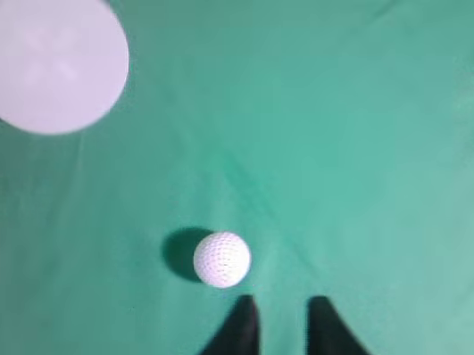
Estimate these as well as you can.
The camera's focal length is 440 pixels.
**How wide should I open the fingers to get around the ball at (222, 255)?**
41 mm

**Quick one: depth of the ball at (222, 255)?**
311 mm

